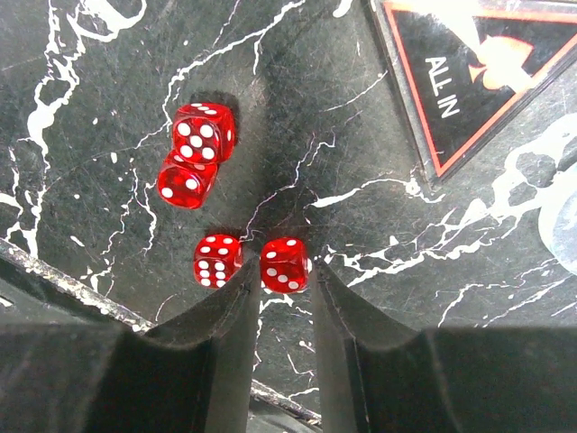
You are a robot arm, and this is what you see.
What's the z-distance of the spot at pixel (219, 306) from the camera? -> 9.2 cm
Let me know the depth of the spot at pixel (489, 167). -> 12.8 cm
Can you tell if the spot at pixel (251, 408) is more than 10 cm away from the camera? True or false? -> true
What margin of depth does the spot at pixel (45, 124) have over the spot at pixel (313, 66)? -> 2.3 cm
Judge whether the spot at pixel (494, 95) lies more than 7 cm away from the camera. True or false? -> true
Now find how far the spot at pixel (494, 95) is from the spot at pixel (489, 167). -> 2.9 cm
